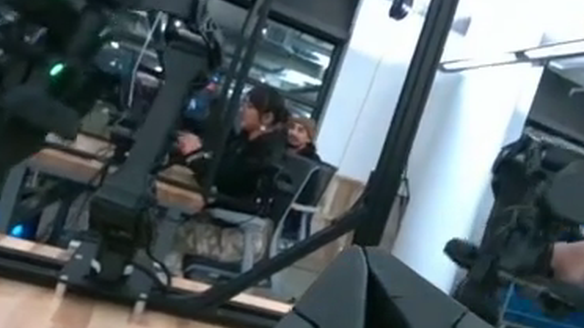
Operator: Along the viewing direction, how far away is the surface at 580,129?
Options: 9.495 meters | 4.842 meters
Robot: 4.842 meters
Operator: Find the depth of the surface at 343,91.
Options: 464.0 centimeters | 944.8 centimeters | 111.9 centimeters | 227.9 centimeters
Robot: 464.0 centimeters
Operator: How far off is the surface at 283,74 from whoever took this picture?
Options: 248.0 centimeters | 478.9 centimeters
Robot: 478.9 centimeters
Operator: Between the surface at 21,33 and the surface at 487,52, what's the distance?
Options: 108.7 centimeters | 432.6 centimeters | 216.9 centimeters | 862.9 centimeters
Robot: 432.6 centimeters
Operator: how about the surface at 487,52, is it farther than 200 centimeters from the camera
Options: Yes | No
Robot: Yes
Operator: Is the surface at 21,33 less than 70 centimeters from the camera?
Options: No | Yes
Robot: Yes
